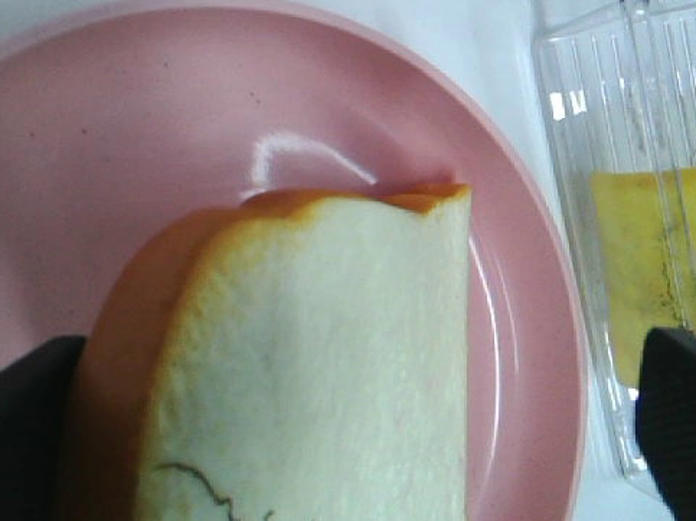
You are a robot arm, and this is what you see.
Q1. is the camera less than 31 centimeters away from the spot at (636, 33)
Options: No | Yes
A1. Yes

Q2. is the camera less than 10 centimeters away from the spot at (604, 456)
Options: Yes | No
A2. No

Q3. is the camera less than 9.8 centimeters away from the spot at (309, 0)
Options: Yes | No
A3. No

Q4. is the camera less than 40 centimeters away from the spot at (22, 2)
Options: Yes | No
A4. Yes

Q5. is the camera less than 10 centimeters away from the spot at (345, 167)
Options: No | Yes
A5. No

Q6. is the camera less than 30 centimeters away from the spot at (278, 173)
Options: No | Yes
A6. Yes

